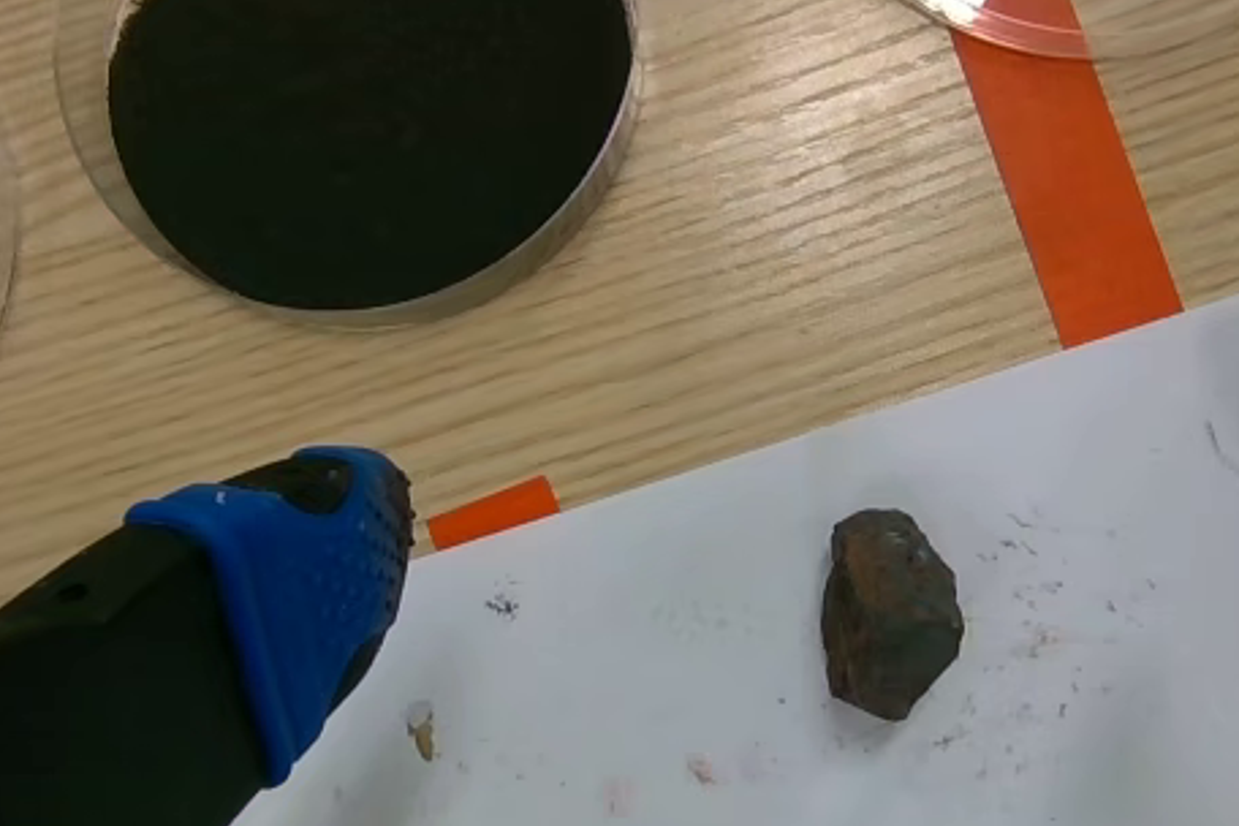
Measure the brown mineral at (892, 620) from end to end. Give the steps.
True span ~ 3.0 cm
Opposite edges: (892, 509), (892, 721)
Span in pixels = 721 - 509 = 212 px
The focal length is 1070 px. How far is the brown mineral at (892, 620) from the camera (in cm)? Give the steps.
Depth = focal length * true span / span in pixels = 1070 * 3.0 / 212 = 15.1 cm
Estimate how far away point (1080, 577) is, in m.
0.16
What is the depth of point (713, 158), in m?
0.17
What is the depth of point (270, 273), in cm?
16.0
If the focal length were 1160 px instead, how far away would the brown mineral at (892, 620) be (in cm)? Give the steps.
Depth = focal length * true span / span in pixels = 1160 * 3.0 / 212 = 16.4 cm
